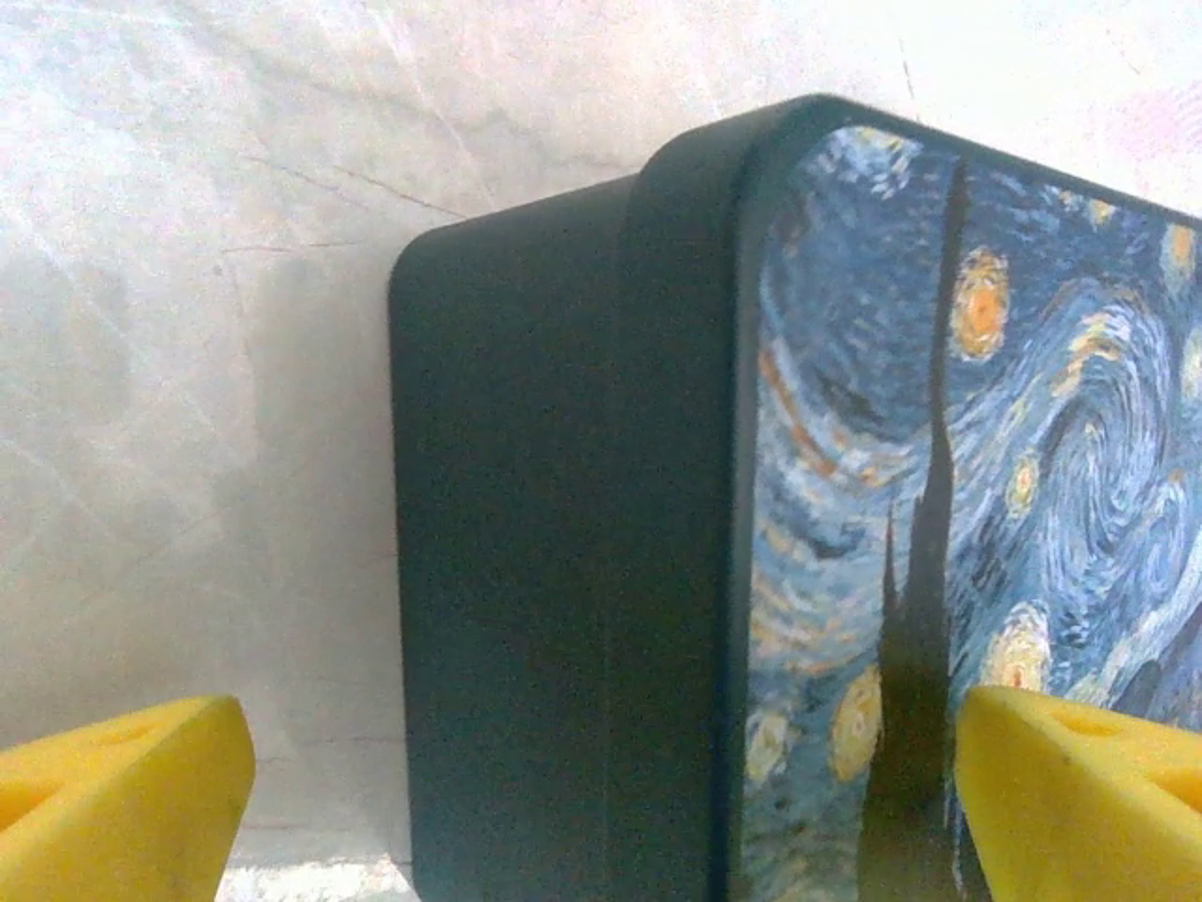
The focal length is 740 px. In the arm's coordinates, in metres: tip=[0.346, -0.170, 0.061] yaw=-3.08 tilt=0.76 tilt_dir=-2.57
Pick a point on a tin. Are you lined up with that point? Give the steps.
Tin: at (564, 564)
Where the gripper would land if lowered straight down: (596, 732)
Error right in the picture ≈ -0.007 m
Error up in the picture ≈ 0.023 m
Picture right, in the arm's axes = (cos(yaw), sin(yaw)) = (cos(-3.08), sin(-3.08)) = (-0.998, -0.062)
Picture up, in the arm's axes = (-sin(yaw), cos(yaw)) = (0.062, -0.998)
Move = error right * picture right + error up * picture up = -0.007 * (-0.998, -0.062) + 0.023 * (0.062, -0.998) = (0.008, -0.023) m
Target = tip + move = (0.346, -0.170) + (0.008, -0.023) = (0.354, -0.193) m
Length of the move = sqrt(0.008^2 + (-0.023)^2) = 0.024 m
Lined up (within 0.02 m)? 0.024 >= 0.02, so no
